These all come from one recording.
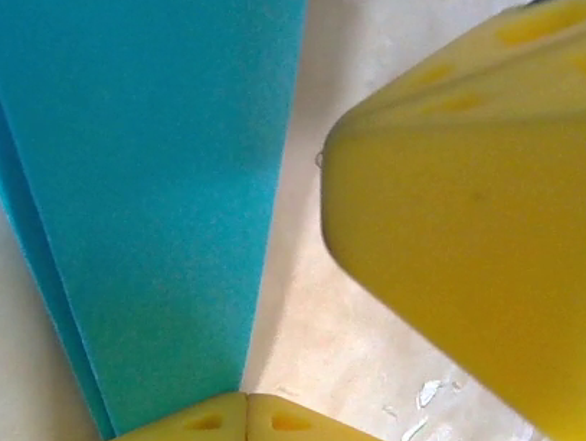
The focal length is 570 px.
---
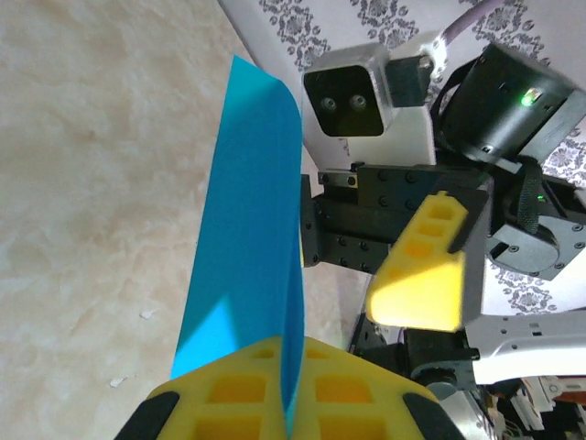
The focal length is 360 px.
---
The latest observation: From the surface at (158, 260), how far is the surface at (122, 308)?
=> approximately 5.2 centimetres
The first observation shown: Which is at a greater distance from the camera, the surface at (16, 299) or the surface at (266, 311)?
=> the surface at (266, 311)
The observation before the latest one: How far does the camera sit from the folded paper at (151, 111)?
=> approximately 6.4 centimetres
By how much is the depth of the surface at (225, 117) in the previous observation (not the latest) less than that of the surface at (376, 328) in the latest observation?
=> 49.5 centimetres
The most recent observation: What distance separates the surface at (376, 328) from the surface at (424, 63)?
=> approximately 46.7 centimetres
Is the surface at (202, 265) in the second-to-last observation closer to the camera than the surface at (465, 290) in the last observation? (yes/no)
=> yes
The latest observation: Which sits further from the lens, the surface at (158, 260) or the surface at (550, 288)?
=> the surface at (550, 288)
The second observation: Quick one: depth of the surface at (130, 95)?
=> approximately 35.1 centimetres
